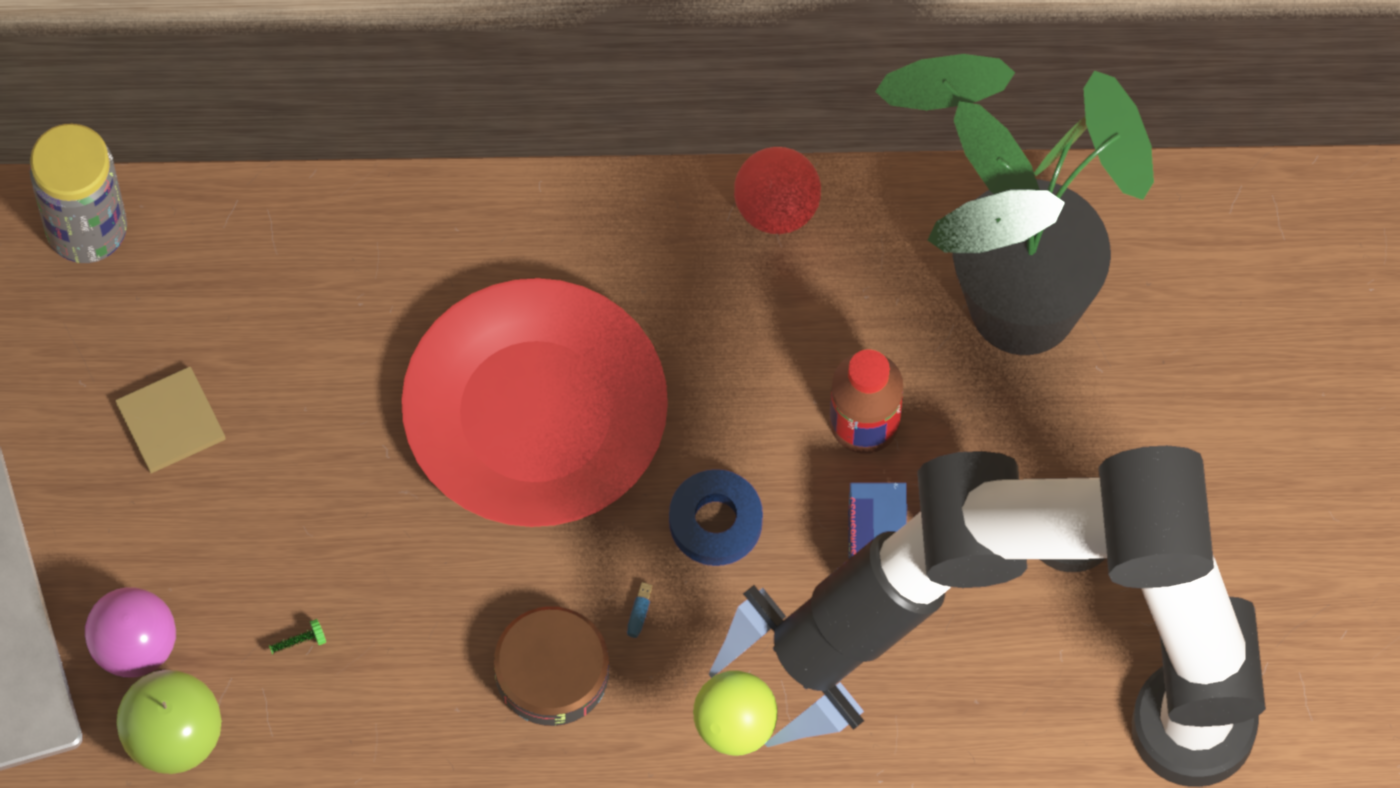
Range to the spot at (536, 346)? Measure in meters. Round it. Digits only.
4.4
At what distance from the camera does the jar at (77, 193) appear? Measure in meters. Round it. Digits only.
4.3
Please tell me the depth of the ball at (130, 632) as seen from the camera. Measure in meters. Round it. Digits only.
4.3
Does the plug at (639, 611) lie beyond 2.5 m of the camera?
Yes
Let me know whether the can at (551, 666) is farther from the camera than 2.2 m.
Yes
Range to the spot at (522, 504)? Measure in meters. Round it. Digits only.
4.4
Estimate how far from the lens the spot at (242, 272) is. Measure in meters. Round it. Digits only.
4.4
I want to know how far the spot at (1047, 320) is from the camera. Measure in meters. Round it. Digits only.
4.3
